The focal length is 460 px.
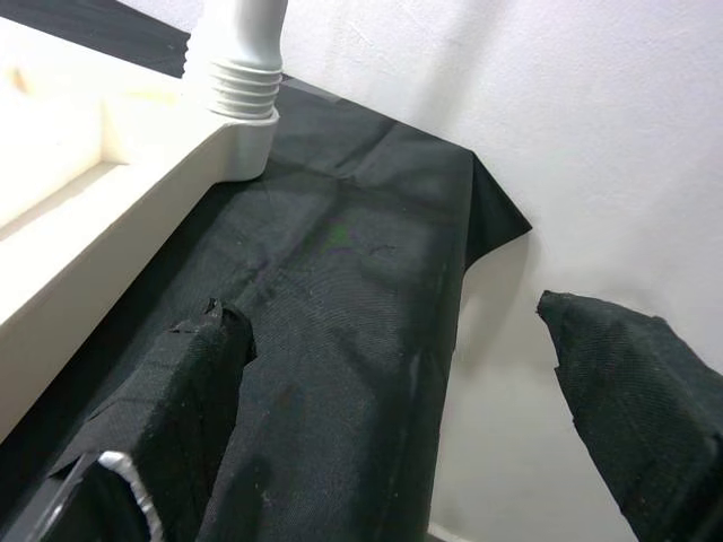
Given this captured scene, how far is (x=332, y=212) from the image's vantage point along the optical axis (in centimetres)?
30.6

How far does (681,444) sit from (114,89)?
29.5cm

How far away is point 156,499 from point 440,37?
50.6 centimetres

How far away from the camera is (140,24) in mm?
522

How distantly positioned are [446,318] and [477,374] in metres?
0.409

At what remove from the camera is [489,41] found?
0.464 meters

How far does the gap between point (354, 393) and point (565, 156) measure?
0.401 metres

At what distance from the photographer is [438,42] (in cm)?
47.7

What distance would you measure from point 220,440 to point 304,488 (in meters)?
0.088

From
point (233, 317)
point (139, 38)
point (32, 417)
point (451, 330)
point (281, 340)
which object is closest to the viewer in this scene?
point (233, 317)

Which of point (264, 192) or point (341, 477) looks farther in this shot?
point (264, 192)

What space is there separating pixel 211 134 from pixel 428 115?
1.061ft

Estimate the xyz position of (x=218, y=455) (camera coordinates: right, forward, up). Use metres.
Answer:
(-0.026, 0.082, -0.033)

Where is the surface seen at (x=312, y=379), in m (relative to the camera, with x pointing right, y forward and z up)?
(-0.022, 0.200, -0.047)

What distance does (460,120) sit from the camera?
1.655ft

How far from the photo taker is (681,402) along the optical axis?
6.5 centimetres

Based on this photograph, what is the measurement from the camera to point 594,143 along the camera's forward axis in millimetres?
474

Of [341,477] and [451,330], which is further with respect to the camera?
[451,330]

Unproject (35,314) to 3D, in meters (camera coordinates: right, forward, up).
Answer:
(-0.094, 0.132, -0.012)

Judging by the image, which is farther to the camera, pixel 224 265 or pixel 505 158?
pixel 505 158

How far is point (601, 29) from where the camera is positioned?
1.421 ft

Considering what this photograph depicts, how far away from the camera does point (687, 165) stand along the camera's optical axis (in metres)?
0.460

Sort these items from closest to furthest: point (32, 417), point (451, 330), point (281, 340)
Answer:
point (32, 417) < point (281, 340) < point (451, 330)
